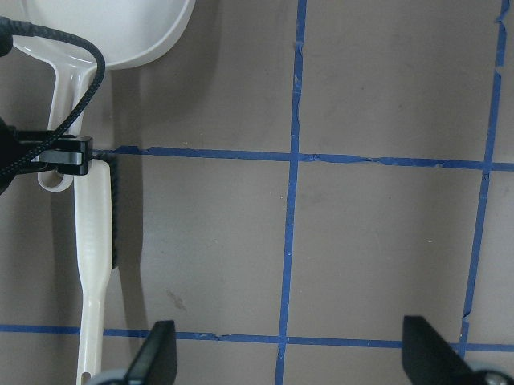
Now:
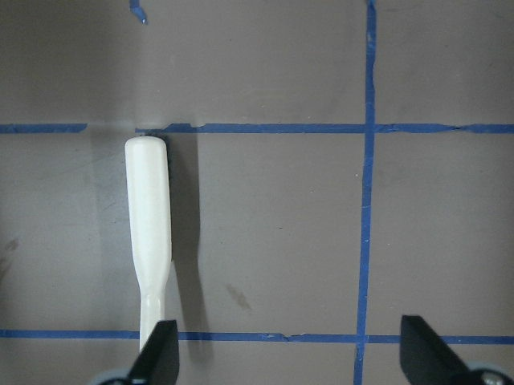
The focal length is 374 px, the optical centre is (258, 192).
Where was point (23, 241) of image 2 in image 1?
out of view
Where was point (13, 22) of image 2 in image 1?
out of view
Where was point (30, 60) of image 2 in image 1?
out of view
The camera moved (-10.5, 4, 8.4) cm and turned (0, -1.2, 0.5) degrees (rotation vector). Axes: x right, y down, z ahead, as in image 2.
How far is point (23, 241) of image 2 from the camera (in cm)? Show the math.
Same point in image 1: out of view, so can't triangulate
Depth by eye: about 40.0 cm
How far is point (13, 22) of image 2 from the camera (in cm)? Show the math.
Same point in image 1: out of view, so can't triangulate
Depth by eye: about 36.9 cm
